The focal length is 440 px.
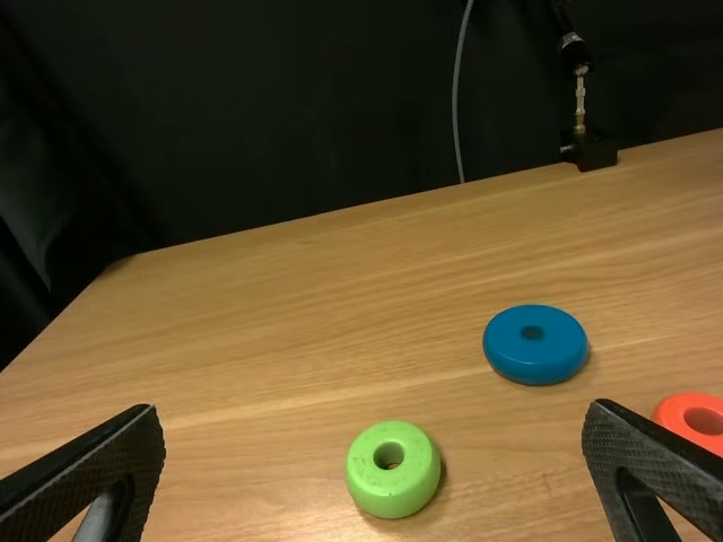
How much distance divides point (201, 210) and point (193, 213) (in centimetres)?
1.5

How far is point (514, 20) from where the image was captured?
0.59 metres

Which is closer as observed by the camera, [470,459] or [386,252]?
[470,459]

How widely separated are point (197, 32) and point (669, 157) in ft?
2.05

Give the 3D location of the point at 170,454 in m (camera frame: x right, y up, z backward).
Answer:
(-0.132, -0.126, -0.297)

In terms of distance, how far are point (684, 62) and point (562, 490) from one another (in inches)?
26.39

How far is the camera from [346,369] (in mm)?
332

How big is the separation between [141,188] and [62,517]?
0.73 m

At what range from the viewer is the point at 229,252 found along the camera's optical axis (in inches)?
22.43

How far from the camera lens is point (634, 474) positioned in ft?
0.21

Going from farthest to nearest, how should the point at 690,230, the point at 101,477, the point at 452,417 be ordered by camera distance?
the point at 690,230
the point at 452,417
the point at 101,477

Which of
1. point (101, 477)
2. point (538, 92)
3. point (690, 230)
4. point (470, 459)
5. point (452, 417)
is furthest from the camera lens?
point (538, 92)

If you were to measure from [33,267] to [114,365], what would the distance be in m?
0.24

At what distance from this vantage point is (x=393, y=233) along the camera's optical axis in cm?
51.6

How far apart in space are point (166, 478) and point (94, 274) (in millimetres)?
417

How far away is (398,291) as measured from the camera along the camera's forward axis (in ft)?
1.34

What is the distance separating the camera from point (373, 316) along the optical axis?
1.253 ft

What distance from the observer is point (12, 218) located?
50.6 cm

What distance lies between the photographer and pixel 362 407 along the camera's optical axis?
0.976ft

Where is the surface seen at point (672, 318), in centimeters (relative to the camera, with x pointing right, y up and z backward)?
(21.3, -3.5, -30.3)

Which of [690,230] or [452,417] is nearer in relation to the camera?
[452,417]

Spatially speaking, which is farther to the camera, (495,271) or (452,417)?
(495,271)

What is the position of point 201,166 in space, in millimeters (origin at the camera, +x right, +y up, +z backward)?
(-253, 159, -681)
